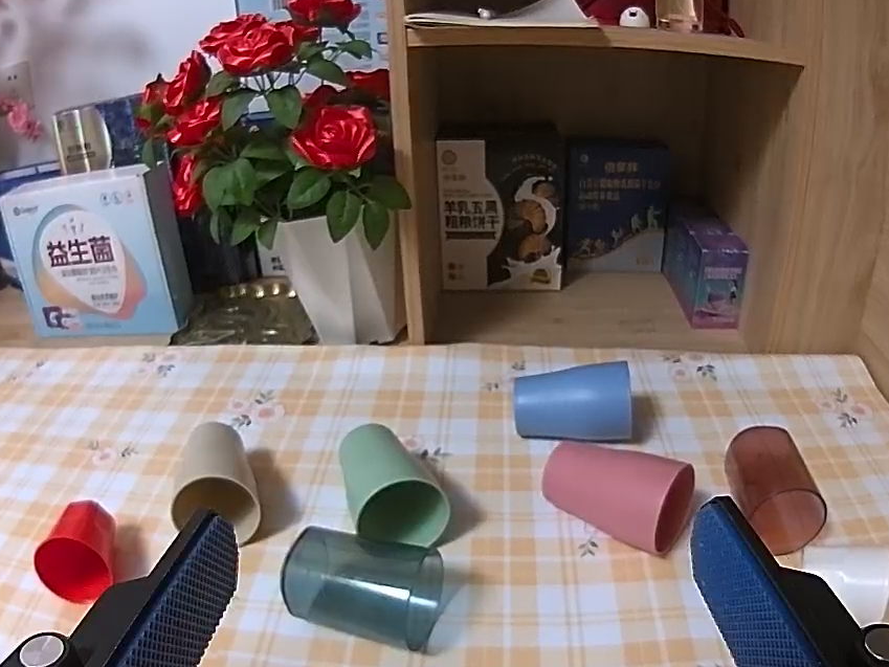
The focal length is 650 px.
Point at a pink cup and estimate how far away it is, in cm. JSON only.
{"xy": [635, 496], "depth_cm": 44.2}
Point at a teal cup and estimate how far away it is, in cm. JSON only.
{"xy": [378, 592], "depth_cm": 37.4}
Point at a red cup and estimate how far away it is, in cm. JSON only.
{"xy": [76, 558], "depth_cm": 43.4}
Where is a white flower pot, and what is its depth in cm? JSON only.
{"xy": [343, 284], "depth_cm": 73.4}
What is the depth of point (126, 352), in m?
0.769
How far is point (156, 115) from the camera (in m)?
0.705
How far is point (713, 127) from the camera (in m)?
0.872
